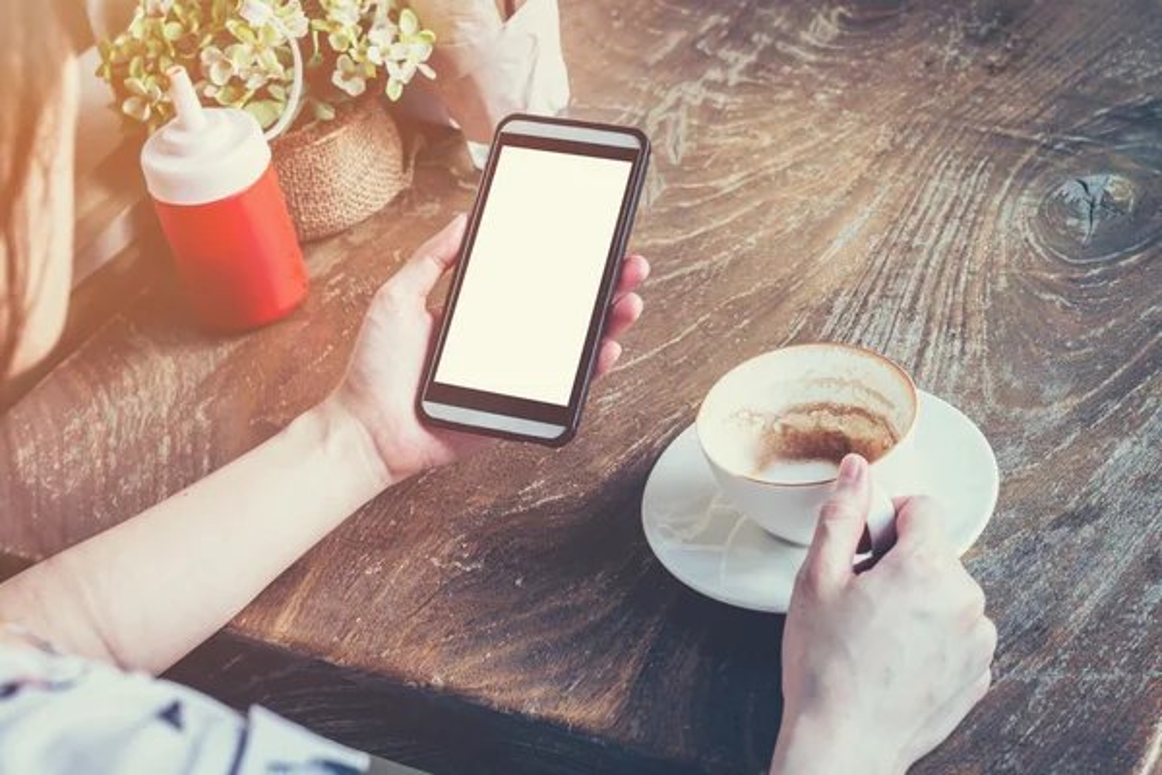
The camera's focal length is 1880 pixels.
The camera depth at the red squeeze bottle at (223, 214) is 98.8 centimetres.
Measured in 3D, the distance from the white saucer at (777, 562) to the smartphone at (533, 281) is 18.9 centimetres.
Side to side, the width of the smartphone at (533, 281) is about 7.6 centimetres.
In reality, the white coffee cup at (810, 434) is 9.7 centimetres wide.
A grasp on the red squeeze bottle at (223, 214) requires a jaw opening of about 6.5 centimetres.
